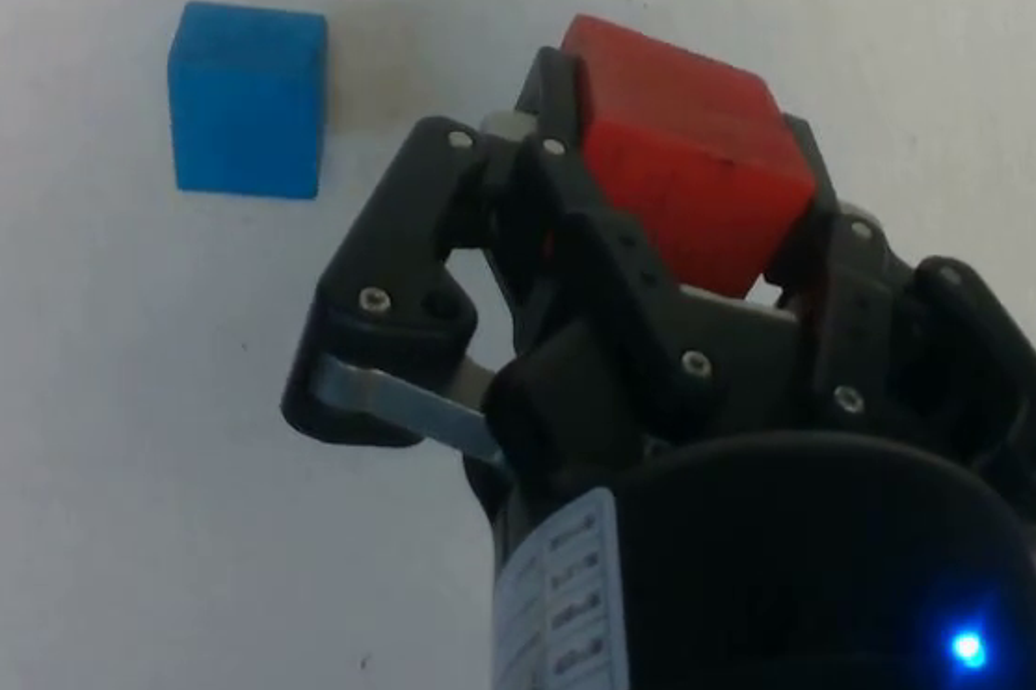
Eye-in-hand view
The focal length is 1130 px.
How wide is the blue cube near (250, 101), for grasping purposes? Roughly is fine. About 0.05 m.
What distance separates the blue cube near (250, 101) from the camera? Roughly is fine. About 0.38 m.
